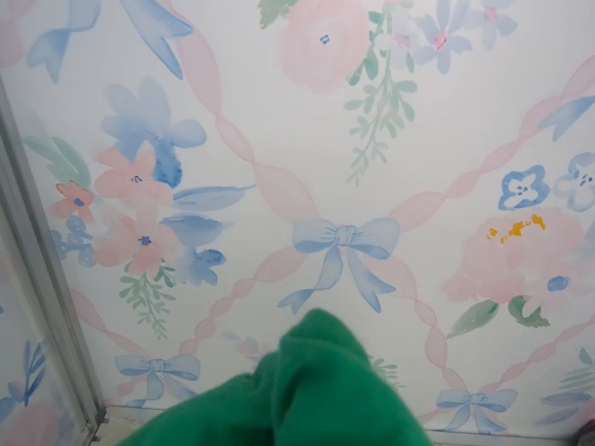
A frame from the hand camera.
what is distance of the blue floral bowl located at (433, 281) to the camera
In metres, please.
blue floral bowl not visible
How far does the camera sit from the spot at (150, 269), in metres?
0.477 meters
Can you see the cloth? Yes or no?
yes
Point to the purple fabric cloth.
not in frame
